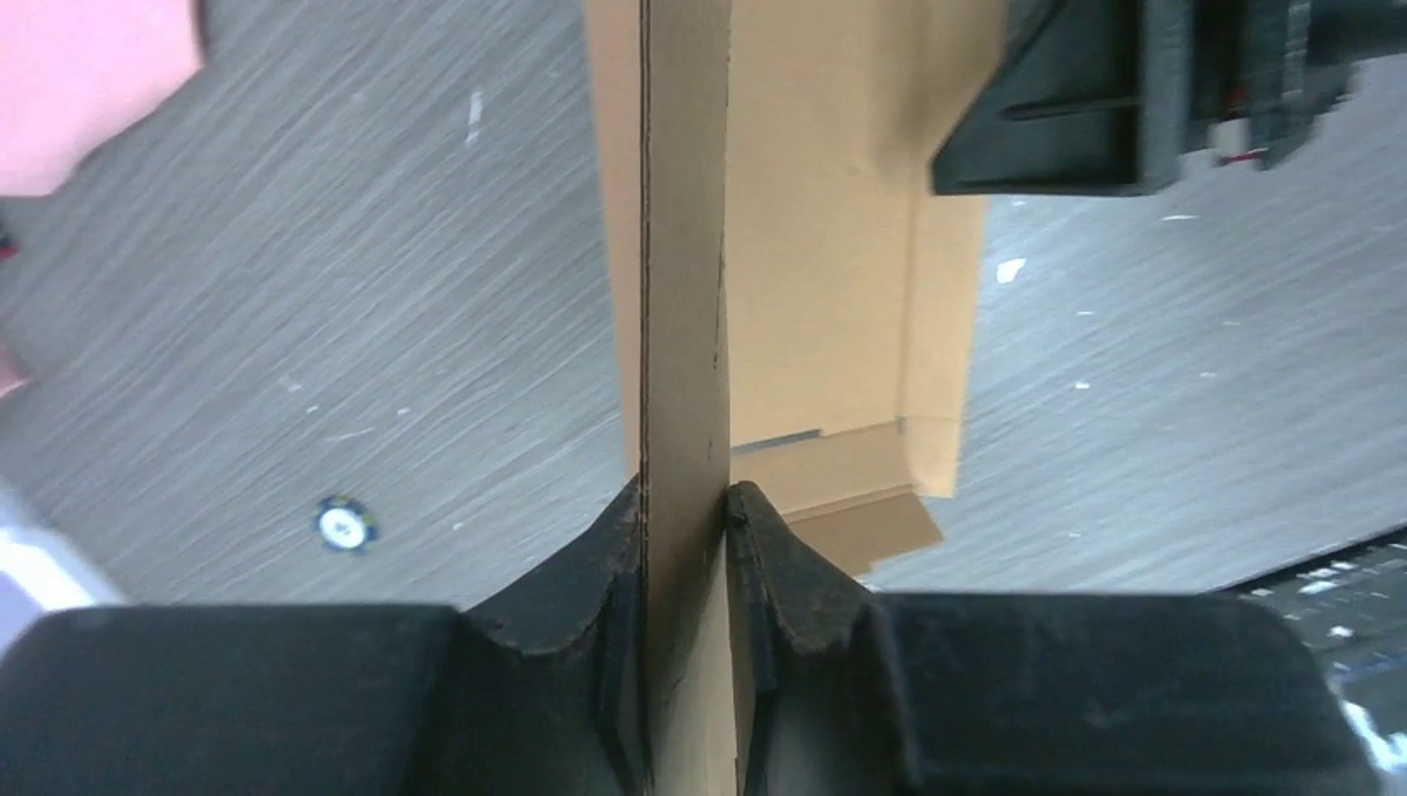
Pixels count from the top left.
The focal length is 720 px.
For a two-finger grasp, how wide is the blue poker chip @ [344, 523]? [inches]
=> about 1.5 inches
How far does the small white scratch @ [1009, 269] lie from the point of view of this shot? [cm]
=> about 30.1 centimeters
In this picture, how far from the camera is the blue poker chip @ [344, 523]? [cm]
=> about 42.4 centimeters
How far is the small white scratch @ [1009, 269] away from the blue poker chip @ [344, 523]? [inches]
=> about 15.2 inches
